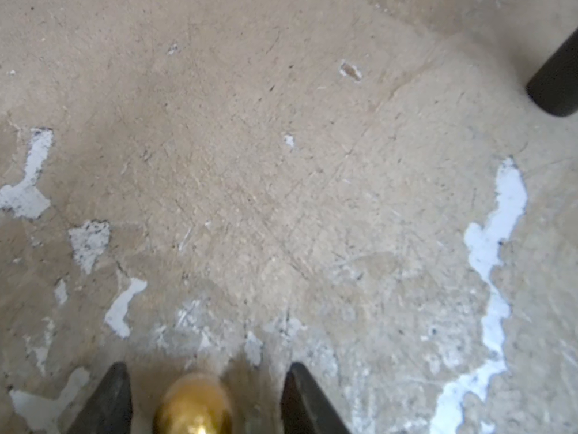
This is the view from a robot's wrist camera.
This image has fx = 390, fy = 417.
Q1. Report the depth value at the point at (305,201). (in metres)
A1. 0.132

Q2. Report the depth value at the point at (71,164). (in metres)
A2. 0.124

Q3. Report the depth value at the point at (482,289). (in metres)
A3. 0.131

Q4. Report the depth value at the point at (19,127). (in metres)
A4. 0.125

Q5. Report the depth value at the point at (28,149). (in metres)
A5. 0.123

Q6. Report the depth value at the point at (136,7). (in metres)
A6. 0.150

